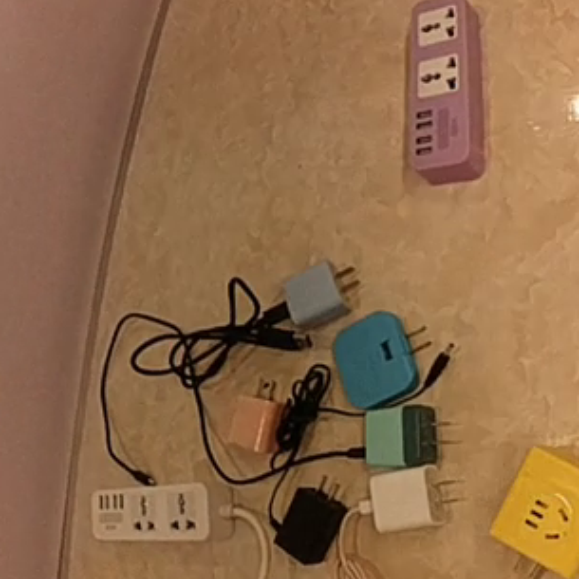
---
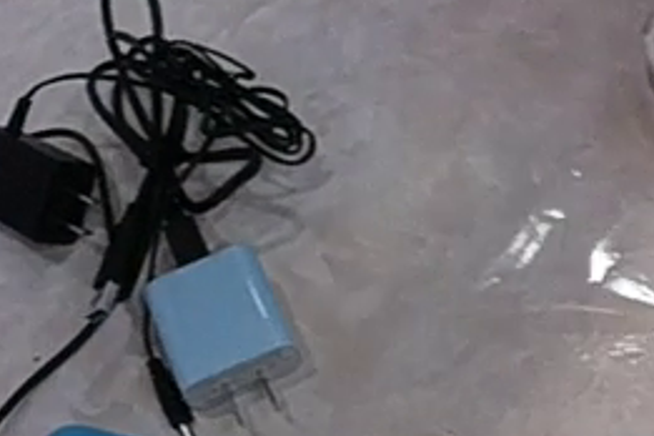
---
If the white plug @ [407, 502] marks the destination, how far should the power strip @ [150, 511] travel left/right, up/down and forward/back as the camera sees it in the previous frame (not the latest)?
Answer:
20.8 cm right; 4.9 cm up; 12.7 cm back
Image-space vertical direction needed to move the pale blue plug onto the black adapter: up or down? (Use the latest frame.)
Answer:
Up
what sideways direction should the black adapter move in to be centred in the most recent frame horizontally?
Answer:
Right
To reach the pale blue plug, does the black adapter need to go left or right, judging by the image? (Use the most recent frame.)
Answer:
Right
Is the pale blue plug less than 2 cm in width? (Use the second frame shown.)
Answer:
No
